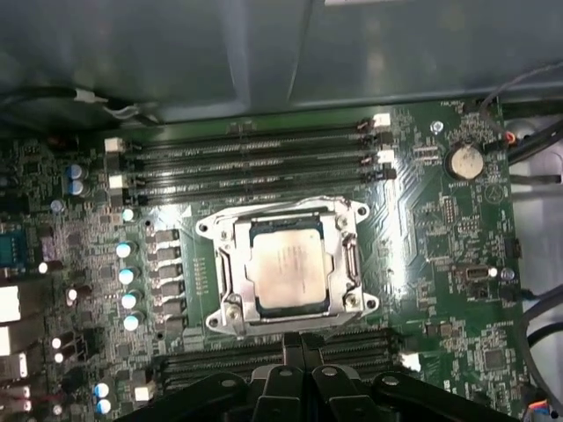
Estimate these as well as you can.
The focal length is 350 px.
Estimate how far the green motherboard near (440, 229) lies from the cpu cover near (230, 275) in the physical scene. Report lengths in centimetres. 12.9 cm
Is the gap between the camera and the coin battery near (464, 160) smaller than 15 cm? no
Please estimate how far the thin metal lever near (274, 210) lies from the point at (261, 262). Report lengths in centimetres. 3.1 cm
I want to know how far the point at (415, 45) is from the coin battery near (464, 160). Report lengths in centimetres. 9.3 cm
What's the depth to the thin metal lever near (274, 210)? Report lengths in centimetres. 20.4 cm
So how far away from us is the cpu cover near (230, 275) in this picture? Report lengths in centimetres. 20.0 cm
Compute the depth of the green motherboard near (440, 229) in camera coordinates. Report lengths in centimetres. 21.2 cm
